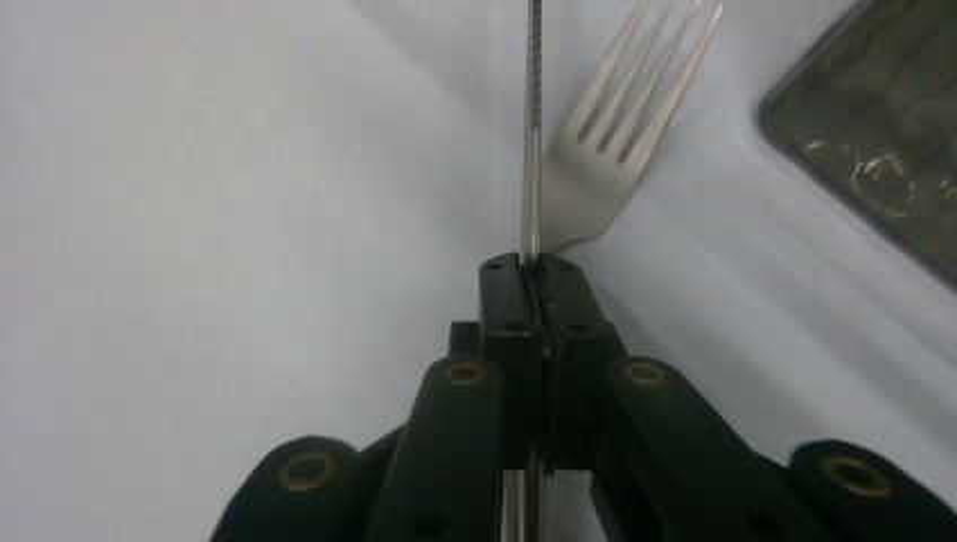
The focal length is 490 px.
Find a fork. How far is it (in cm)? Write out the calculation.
Location: (599, 152)
Endpoints: (580, 97), (656, 141)
Size in pixels = √((656 - 580)² + (141 - 97)²) = 88 px
Real size ≈ 2.4 cm
Distance from the camera = focal length · real size / size in pixels = 490 · 2.4 / 88 = 13.4 cm
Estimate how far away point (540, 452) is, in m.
0.08
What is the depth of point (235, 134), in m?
0.13
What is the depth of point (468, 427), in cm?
6.0
